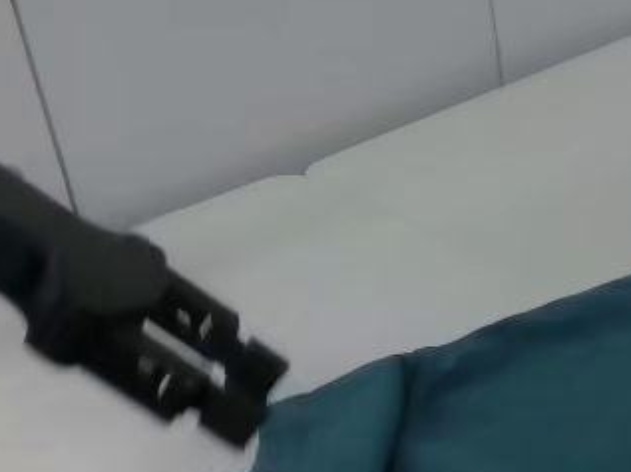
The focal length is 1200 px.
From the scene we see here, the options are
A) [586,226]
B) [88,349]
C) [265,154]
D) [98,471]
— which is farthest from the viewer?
[265,154]

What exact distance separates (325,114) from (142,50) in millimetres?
162

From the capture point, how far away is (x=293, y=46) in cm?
89.5

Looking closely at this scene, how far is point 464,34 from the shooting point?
3.198 ft

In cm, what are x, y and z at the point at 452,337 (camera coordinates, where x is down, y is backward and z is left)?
(5.3, -63.0, -7.2)

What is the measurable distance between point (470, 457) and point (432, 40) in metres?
0.504

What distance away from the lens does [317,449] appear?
54.1 centimetres

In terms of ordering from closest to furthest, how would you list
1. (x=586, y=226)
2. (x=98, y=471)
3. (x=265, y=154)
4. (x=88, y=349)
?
(x=88, y=349) < (x=98, y=471) < (x=586, y=226) < (x=265, y=154)

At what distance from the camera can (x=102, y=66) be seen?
2.702ft

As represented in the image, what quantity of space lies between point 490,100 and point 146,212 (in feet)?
0.986

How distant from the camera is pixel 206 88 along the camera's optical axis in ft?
2.849

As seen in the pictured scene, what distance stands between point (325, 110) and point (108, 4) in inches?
7.70

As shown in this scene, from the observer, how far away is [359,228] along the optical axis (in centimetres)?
79.1

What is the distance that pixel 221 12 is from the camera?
0.856m

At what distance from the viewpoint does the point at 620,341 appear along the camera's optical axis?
59.1 centimetres

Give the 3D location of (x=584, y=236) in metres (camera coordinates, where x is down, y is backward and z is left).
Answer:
(0.000, -0.712, -0.159)

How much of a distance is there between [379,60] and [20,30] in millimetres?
286

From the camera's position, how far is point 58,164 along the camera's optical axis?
828 mm

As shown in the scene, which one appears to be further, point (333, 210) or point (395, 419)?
point (333, 210)

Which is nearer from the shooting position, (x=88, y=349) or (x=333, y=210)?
(x=88, y=349)

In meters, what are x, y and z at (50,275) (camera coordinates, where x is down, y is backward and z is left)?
(0.015, -0.447, 0.098)

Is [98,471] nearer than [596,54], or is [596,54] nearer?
[98,471]

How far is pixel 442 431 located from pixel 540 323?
93 mm
